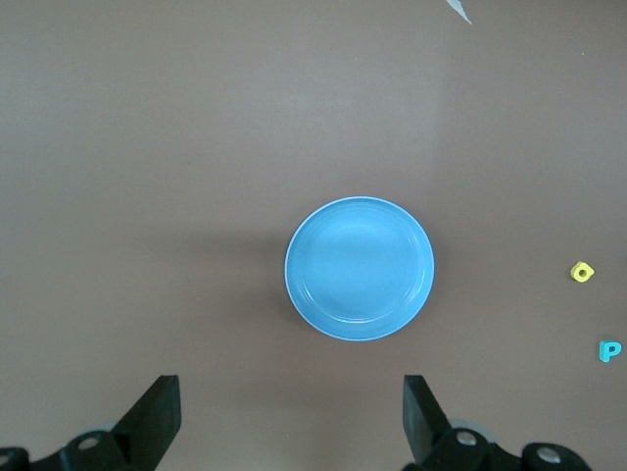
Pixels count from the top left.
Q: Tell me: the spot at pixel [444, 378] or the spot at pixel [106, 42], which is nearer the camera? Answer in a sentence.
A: The nearer one is the spot at pixel [106, 42].
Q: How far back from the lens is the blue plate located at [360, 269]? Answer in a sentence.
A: Its depth is about 52.2 centimeters.
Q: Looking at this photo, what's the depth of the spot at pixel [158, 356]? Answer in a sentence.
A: I'd say 55.0 centimeters.
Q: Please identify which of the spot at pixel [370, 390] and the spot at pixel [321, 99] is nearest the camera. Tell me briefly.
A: Going with the spot at pixel [321, 99].
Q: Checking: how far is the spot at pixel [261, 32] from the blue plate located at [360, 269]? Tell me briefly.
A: About 32.8 centimeters, straight-line.
